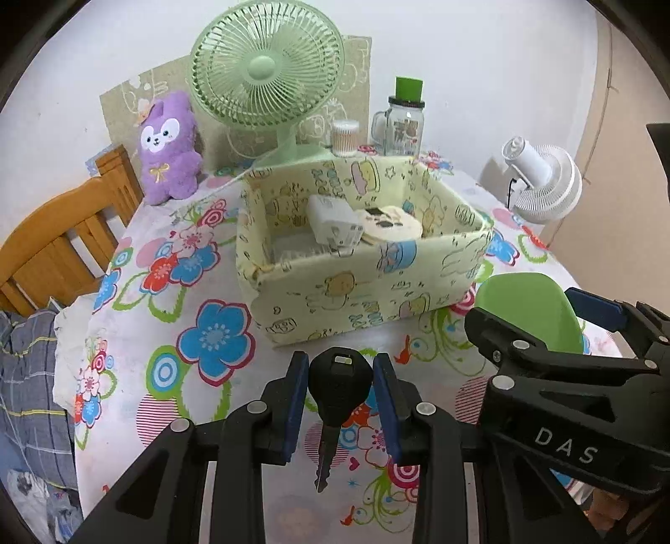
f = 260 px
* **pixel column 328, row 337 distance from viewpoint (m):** 0.23
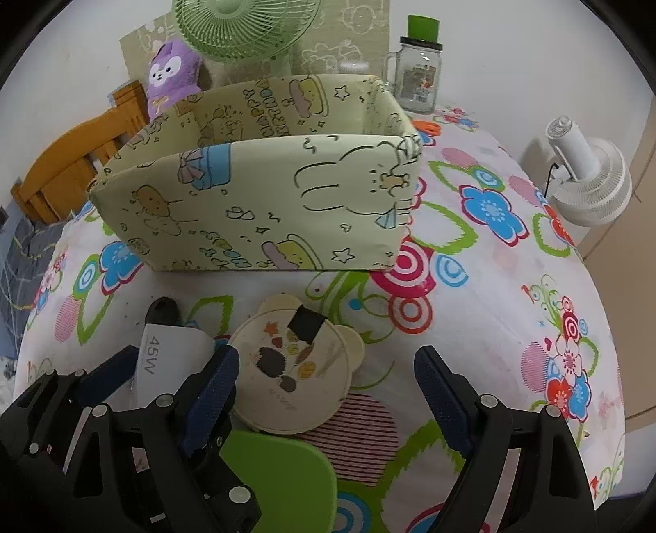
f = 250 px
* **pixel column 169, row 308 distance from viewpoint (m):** 0.16
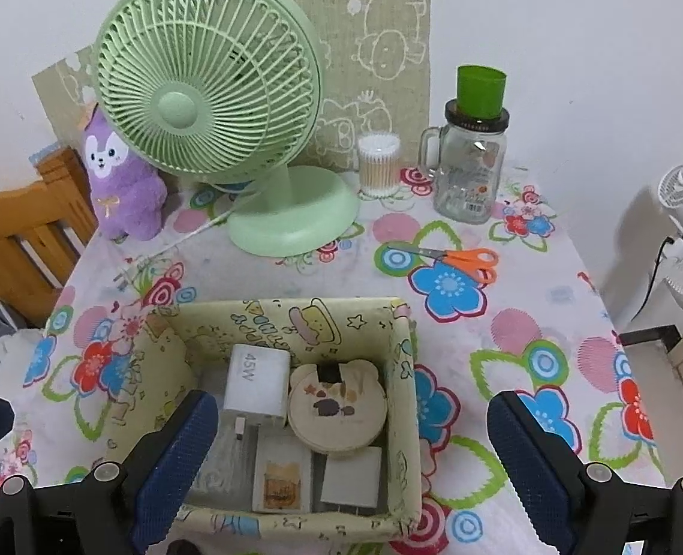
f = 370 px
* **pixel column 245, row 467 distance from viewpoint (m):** 0.25
